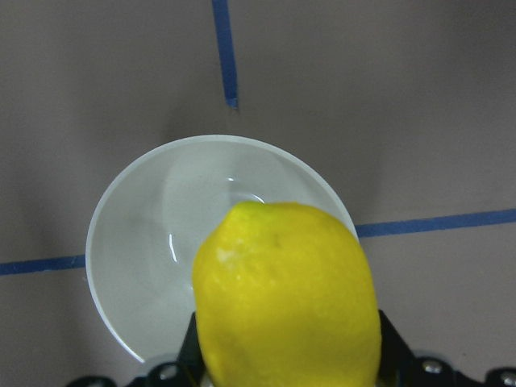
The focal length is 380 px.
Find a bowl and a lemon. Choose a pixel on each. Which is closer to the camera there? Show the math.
Bowl: pixel (155, 215), depth ≈ 25.2 cm
Lemon: pixel (285, 300), depth ≈ 11.4 cm
Compare the depths: 11.4 < 25.2
Answer: lemon
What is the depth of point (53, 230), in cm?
28.0
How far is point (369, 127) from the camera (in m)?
0.251
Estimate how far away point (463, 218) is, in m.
0.263
